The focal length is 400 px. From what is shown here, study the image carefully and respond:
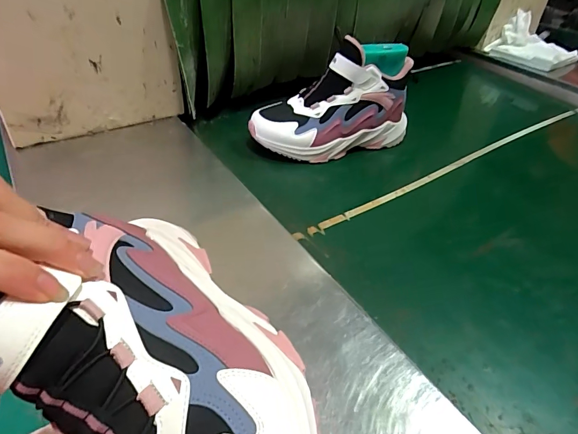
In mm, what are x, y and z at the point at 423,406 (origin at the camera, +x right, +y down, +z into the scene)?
(98, 138, 289)

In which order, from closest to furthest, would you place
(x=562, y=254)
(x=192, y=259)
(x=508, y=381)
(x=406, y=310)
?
(x=192, y=259) < (x=508, y=381) < (x=406, y=310) < (x=562, y=254)

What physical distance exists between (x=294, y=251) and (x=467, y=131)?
39.93 inches

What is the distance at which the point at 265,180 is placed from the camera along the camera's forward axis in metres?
0.590

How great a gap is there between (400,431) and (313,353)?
0.268 ft

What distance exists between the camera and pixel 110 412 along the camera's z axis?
0.184 m

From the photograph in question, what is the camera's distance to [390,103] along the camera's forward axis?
0.610m

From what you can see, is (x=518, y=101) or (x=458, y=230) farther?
(x=518, y=101)

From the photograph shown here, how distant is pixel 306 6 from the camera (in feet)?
2.153

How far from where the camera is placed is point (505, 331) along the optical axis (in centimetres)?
38.7

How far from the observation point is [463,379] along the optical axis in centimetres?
34.6

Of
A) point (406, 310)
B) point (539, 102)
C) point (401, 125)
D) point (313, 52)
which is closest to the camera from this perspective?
point (406, 310)

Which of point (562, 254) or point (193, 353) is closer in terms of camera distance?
point (193, 353)

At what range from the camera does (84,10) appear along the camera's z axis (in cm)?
48.6

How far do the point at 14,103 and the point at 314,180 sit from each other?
1.322 feet

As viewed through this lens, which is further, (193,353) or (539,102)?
(539,102)

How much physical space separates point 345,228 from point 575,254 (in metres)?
0.280

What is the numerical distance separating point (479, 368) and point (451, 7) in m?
0.759

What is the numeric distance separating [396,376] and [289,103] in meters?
0.430

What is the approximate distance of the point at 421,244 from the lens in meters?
0.472

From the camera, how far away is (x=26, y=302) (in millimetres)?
179

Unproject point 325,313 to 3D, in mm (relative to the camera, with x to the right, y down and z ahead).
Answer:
(32, 84, 346)

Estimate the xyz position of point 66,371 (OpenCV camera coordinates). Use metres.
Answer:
(-0.103, 0.072, 0.184)
